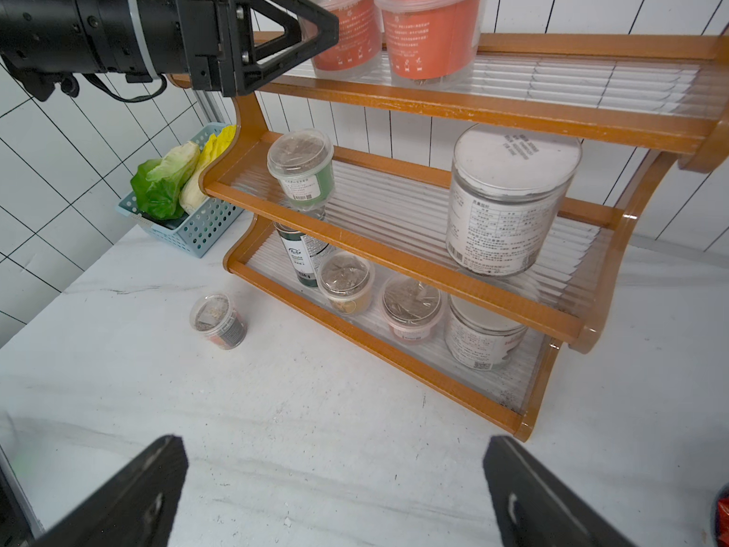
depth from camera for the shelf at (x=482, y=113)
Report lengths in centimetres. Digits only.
21.6

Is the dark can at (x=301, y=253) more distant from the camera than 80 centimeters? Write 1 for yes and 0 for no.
0

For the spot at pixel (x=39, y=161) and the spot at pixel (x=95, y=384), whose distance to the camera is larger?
spot at pixel (x=39, y=161)

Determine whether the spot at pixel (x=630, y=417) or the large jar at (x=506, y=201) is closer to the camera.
large jar at (x=506, y=201)

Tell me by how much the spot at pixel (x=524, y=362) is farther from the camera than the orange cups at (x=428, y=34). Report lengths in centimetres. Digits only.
20.1

